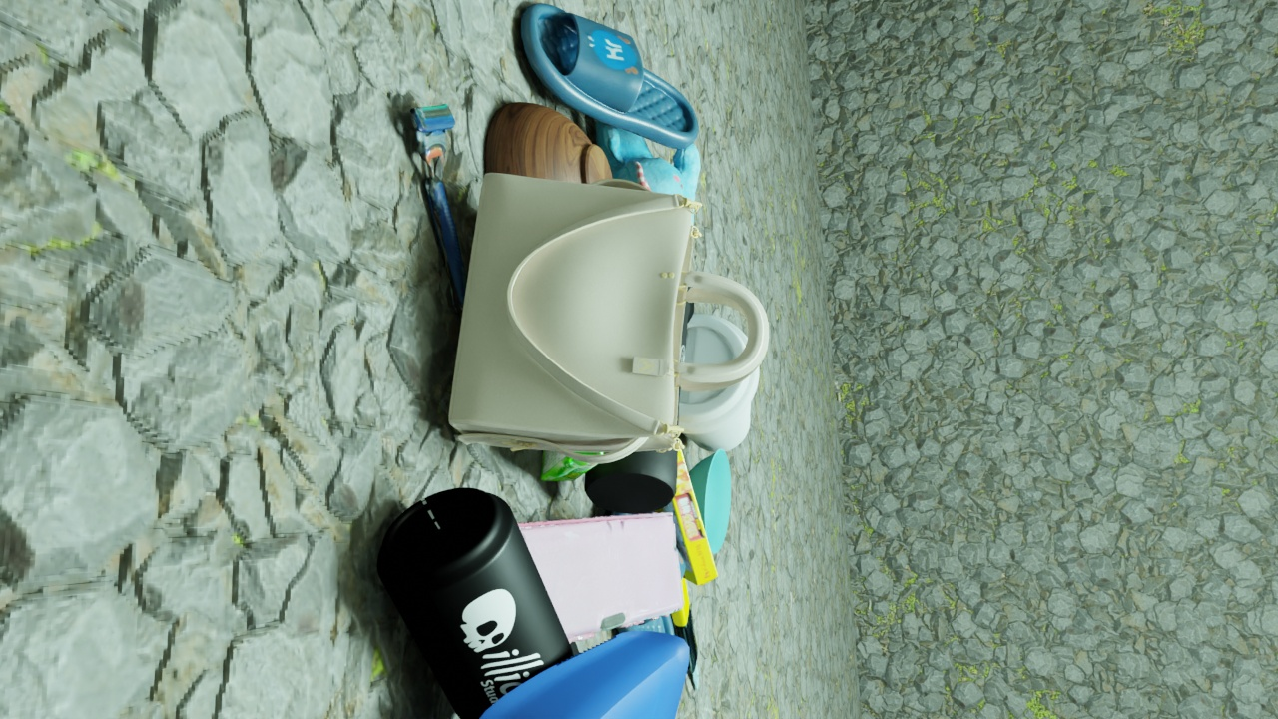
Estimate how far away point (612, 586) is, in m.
0.700
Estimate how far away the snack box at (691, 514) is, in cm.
91.6
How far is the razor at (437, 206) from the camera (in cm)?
60.8
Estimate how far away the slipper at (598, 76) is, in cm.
83.6
